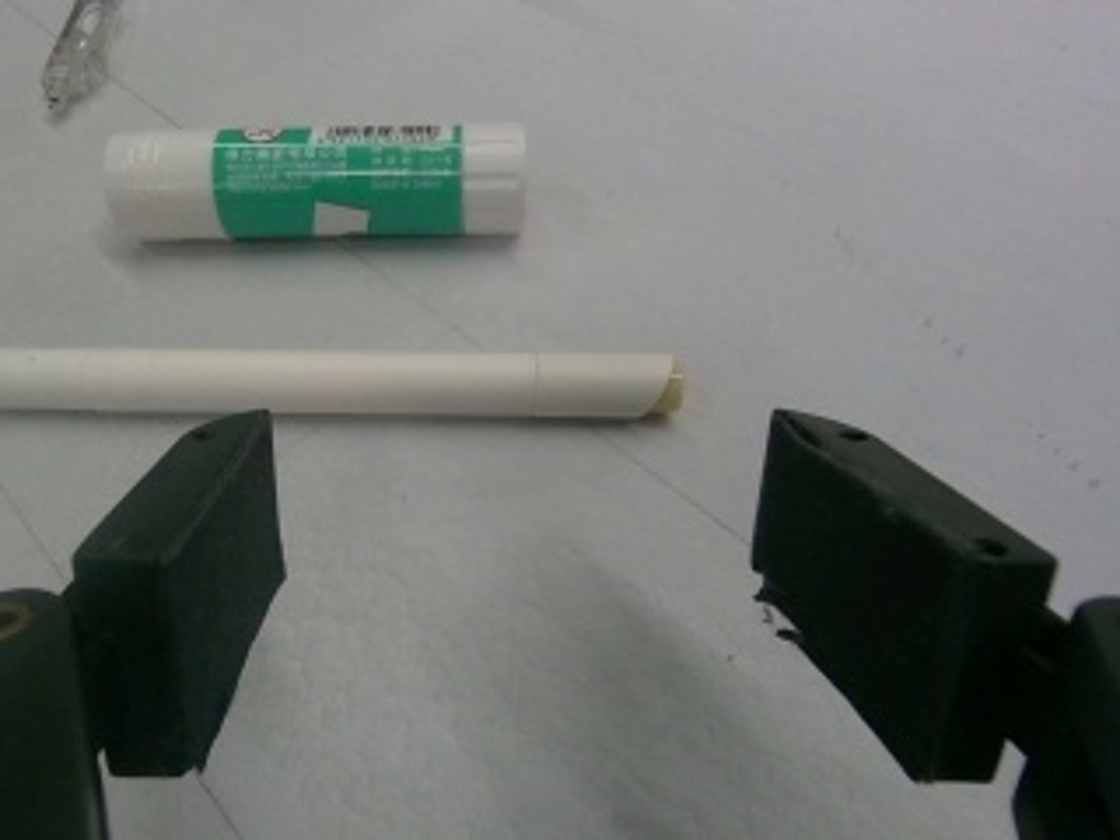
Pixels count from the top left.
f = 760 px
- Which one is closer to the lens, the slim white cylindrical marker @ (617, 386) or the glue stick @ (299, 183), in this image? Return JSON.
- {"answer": "slim white cylindrical marker"}
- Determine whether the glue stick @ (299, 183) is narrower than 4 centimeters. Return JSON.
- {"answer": true}
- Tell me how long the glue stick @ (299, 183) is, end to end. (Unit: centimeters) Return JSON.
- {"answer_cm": 9.6}
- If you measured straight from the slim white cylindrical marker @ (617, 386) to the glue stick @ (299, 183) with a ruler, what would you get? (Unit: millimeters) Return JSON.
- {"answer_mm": 86}
